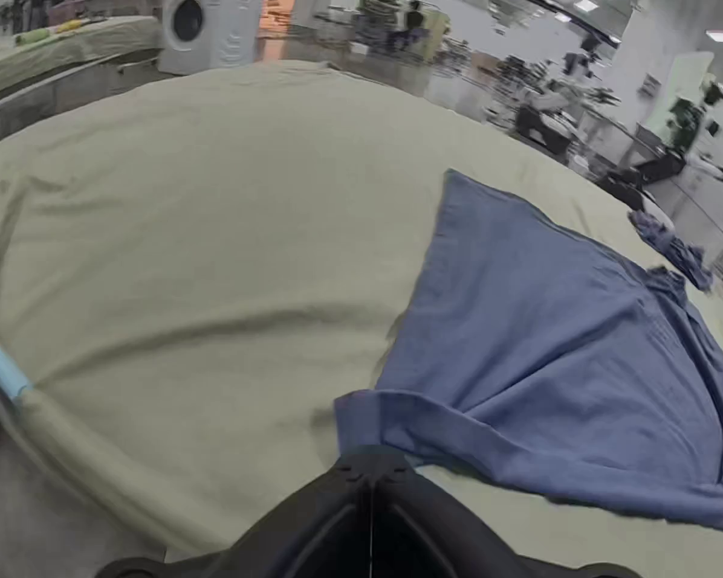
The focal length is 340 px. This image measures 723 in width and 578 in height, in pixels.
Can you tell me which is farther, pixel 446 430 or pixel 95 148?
pixel 95 148

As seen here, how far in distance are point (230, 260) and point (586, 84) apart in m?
4.533

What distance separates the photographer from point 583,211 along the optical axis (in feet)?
2.083

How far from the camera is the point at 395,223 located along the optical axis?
0.351 metres

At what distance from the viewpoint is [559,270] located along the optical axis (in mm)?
374

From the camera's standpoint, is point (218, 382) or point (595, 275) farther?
point (595, 275)

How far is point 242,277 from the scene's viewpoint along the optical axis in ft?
0.796

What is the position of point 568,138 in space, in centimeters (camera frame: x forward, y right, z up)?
(335.7, 243.9, 182.3)

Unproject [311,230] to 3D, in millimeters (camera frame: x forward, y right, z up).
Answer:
(304, -45, 53)

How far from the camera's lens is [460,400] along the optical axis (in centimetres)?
21.6

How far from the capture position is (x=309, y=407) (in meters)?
0.187

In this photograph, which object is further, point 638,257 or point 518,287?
point 638,257

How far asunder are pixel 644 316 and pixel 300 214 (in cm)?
45.9

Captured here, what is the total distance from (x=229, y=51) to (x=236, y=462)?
2916 mm

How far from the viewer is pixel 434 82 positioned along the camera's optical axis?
4.785 m

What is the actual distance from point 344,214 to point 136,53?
1529 millimetres

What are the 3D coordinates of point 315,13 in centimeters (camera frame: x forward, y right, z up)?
(528.9, -94.0, 538.8)

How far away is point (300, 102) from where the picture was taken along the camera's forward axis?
0.605 metres

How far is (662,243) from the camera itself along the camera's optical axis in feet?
2.250

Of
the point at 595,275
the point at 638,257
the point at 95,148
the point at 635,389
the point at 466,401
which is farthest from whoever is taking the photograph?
the point at 638,257

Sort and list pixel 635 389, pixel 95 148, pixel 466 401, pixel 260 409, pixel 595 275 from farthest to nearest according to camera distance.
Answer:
pixel 595 275, pixel 95 148, pixel 635 389, pixel 466 401, pixel 260 409

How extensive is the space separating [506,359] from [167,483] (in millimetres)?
246

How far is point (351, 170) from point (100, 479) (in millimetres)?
403
